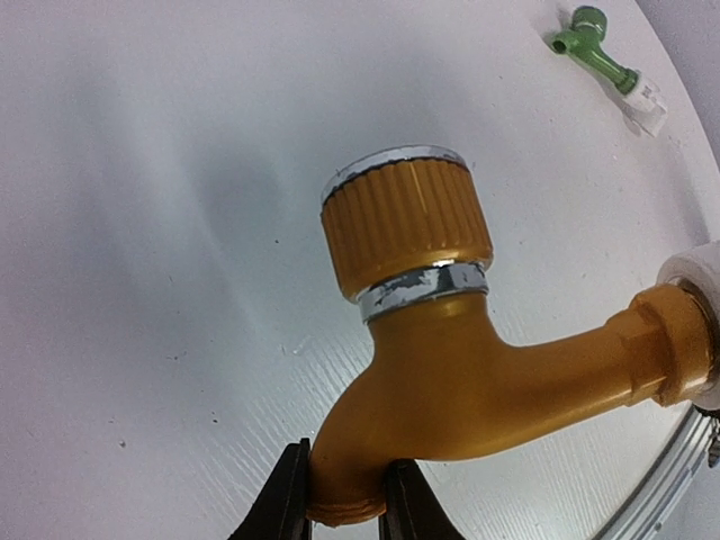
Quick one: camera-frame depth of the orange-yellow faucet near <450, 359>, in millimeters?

75 mm

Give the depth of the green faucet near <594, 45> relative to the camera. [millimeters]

274 mm

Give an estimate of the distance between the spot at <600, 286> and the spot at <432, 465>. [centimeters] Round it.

20 cm

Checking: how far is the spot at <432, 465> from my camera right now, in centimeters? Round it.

22 cm

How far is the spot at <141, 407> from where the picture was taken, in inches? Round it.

7 in

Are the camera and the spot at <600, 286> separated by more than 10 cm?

yes

